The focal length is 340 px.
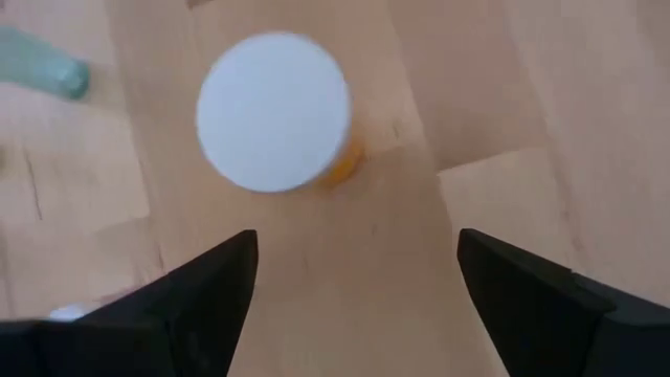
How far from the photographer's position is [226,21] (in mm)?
170

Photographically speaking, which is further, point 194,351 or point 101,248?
point 101,248

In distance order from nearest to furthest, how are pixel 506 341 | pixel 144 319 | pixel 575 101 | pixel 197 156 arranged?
1. pixel 144 319
2. pixel 506 341
3. pixel 575 101
4. pixel 197 156

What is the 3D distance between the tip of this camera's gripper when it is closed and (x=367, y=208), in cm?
4.4

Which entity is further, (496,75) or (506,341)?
(496,75)

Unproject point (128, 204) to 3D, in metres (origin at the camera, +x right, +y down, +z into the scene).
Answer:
(-0.108, 0.008, 0.175)

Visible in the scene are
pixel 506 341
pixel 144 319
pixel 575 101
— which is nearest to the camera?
pixel 144 319

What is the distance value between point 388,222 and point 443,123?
5.0cm

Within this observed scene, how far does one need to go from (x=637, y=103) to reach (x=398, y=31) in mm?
101

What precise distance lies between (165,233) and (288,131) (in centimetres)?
11.4

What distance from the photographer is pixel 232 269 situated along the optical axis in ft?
0.275

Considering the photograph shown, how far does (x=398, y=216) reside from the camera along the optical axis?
0.149 m

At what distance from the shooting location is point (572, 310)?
6.6 centimetres

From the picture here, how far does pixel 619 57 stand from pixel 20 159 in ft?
0.988

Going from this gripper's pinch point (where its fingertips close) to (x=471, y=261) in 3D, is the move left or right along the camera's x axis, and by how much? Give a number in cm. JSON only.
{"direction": "right", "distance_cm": 3.3}

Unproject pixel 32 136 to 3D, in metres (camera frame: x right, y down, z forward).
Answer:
(-0.172, -0.030, 0.190)

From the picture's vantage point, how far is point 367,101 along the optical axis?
154 mm

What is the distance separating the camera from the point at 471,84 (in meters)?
0.146

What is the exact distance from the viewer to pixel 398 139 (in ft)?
0.495

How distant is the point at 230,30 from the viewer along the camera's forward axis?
0.554ft

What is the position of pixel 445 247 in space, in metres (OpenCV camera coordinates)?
(0.047, 0.025, 0.145)

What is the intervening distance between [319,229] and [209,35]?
113mm

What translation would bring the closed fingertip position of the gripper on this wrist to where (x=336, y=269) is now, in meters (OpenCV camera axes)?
(-0.011, 0.018, 0.044)

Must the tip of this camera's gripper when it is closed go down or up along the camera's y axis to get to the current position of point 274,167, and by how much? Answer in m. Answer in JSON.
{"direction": "up", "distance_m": 0.025}

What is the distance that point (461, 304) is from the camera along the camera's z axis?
0.143m

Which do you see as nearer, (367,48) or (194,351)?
(194,351)
